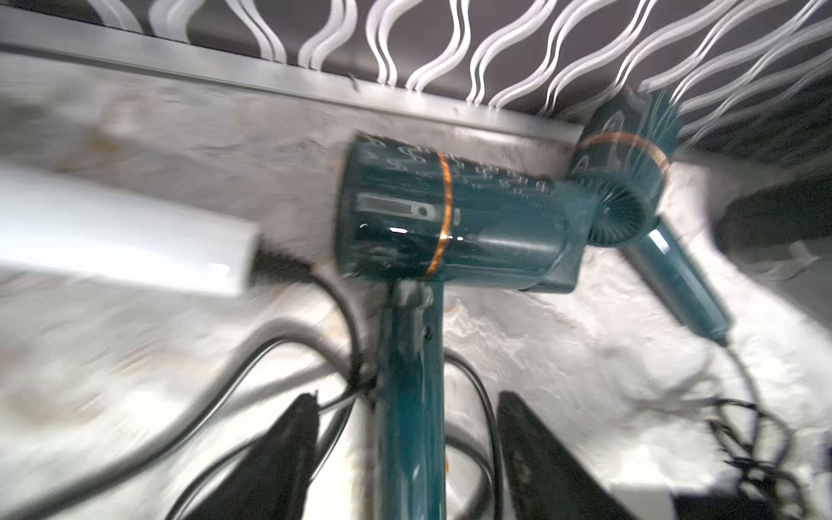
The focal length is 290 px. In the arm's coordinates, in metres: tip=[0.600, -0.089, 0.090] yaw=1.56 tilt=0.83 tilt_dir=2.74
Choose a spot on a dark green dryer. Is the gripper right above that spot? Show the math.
Dark green dryer: pixel (450, 221)
Where the gripper would land: (361, 381)
Offset right in the image ≈ 0.027 m
Offset up in the image ≈ 0.071 m
Image right, in the arm's axes = (cos(yaw), sin(yaw)) = (cos(1.56), sin(1.56)) = (0.011, 1.000)
Image up, in the arm's axes = (-sin(yaw), cos(yaw)) = (-1.000, 0.011)
Move = offset right × image right + offset up × image up = 0.027 × (0.011, 1.000) + 0.071 × (-1.000, 0.011) = (-0.071, 0.028) m
Target = tip + move = (0.600, -0.089) + (-0.071, 0.028) = (0.529, -0.061) m
Distance to move = √((-0.071)² + 0.028²) = 0.076 m
Lined up (within 0.02 m)? 0.076 ≥ 0.02, so no
